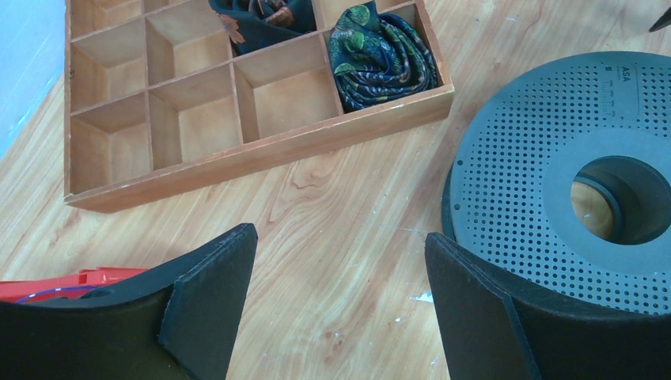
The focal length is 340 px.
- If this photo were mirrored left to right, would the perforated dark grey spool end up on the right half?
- no
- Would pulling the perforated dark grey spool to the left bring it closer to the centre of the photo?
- yes
